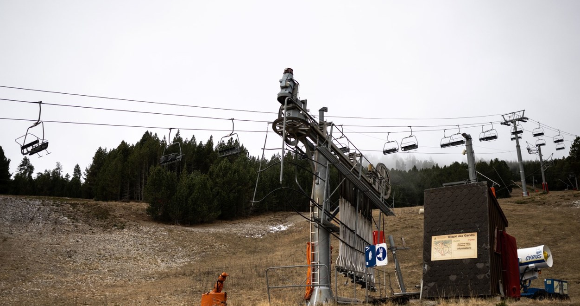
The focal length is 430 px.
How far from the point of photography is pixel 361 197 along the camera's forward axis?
63.3 ft

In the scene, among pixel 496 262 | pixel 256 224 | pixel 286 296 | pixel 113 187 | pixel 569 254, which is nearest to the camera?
pixel 496 262

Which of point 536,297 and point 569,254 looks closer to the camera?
point 536,297

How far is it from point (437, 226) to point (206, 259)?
28360 millimetres

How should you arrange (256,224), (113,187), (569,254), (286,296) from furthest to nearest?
(113,187) → (256,224) → (569,254) → (286,296)

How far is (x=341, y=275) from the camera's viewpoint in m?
30.0

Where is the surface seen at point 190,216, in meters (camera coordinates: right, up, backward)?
(-12.34, -7.84, -53.11)

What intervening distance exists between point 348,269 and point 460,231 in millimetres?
4848

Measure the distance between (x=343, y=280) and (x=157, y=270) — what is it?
14.9 m

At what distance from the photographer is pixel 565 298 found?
14.8 m

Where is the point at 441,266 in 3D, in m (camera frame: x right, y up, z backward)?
(4.84, -3.61, -13.72)

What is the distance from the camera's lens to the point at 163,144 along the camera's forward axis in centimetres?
7110

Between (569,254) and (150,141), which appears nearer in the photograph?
(569,254)

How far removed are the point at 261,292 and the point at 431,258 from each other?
13031 mm

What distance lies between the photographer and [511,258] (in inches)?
559

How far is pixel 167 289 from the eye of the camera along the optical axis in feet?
86.6

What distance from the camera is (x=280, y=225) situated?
56587mm

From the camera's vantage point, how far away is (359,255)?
1830 cm

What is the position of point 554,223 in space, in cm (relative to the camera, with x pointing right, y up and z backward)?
(2220, -591, -3608)

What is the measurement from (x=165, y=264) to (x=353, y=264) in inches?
902

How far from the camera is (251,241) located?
47177 millimetres

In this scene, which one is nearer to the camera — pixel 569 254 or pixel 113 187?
pixel 569 254

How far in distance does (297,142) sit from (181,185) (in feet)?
135
